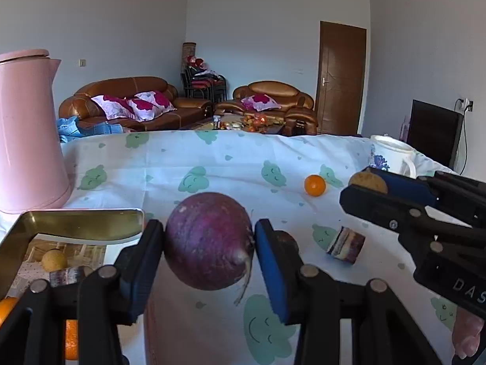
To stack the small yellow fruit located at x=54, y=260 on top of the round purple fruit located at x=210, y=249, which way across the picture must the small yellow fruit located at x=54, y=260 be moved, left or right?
right
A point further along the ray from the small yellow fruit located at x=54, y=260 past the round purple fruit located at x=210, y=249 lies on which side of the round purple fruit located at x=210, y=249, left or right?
right
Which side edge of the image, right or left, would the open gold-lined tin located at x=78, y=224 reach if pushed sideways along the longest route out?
right
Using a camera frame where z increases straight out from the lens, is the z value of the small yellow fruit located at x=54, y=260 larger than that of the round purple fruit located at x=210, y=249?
yes
